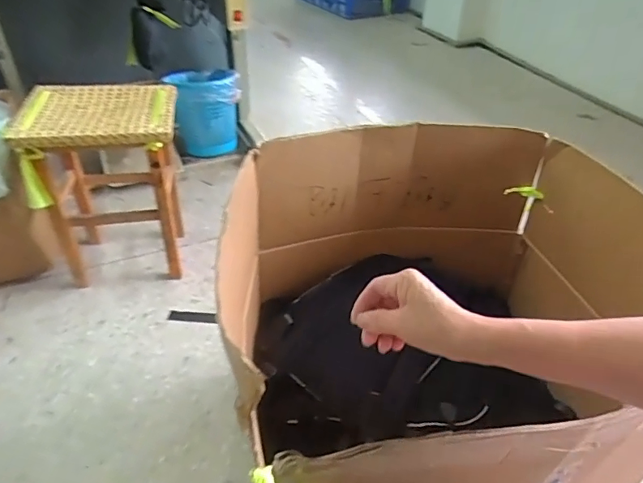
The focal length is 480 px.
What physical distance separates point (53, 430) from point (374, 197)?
0.844 metres

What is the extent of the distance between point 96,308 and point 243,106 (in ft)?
3.430

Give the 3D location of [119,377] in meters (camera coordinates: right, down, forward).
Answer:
(-0.486, 0.326, 1.181)

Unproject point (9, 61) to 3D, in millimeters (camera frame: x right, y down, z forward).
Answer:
(-1051, -609, 1646)

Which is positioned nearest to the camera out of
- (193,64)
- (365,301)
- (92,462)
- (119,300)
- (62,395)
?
(365,301)

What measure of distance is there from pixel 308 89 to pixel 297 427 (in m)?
2.143

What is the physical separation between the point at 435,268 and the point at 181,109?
3.880 feet

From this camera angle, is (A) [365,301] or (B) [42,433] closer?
(A) [365,301]

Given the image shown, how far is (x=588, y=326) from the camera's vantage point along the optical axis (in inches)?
14.81

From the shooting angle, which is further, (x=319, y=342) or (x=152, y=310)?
(x=152, y=310)

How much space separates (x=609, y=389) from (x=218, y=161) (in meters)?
1.762

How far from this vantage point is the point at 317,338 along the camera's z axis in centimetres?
91.4

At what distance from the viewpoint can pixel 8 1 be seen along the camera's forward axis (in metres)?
1.859

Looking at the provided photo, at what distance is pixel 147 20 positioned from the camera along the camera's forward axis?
4.905ft

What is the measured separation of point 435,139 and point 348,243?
30.0 cm

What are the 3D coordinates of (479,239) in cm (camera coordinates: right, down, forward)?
(36.2, -0.4, 107.4)

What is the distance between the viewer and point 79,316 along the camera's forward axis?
1324mm

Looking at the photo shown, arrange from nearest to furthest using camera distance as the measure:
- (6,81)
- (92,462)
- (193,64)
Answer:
(92,462) < (6,81) < (193,64)

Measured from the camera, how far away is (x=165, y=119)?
1.170 metres

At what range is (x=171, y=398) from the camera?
44.28 inches

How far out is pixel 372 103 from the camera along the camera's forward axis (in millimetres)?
2592

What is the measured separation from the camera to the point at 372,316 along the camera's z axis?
17.53 inches
